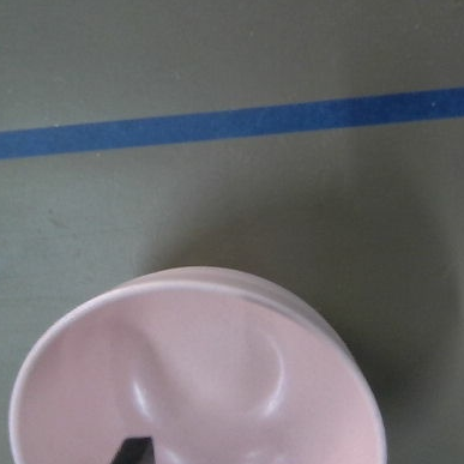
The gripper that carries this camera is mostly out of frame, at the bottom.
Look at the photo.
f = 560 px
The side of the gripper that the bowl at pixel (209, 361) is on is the left.
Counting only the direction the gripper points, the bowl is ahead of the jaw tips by 2.4 inches.
